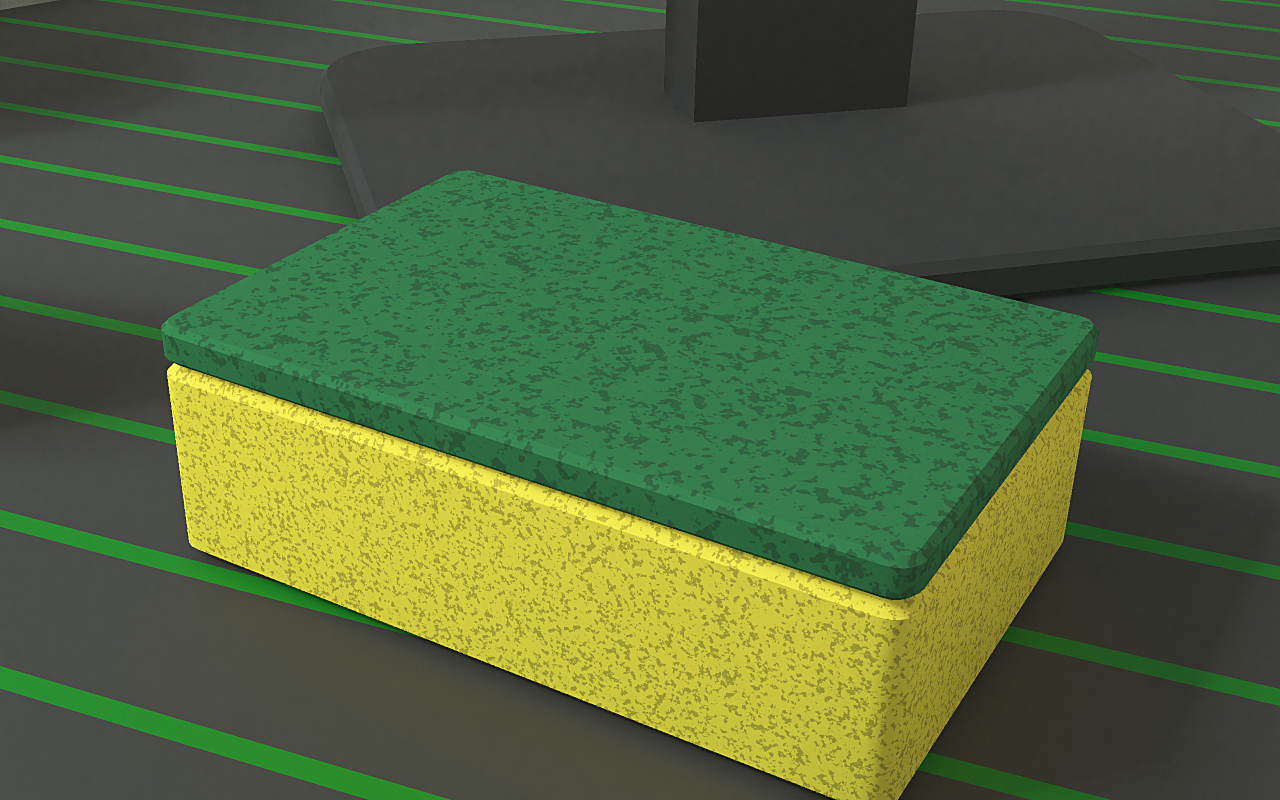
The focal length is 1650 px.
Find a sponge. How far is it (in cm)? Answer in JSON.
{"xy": [643, 464], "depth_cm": 19.8}
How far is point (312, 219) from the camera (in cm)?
36.1
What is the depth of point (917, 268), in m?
0.322
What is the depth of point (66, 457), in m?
0.270
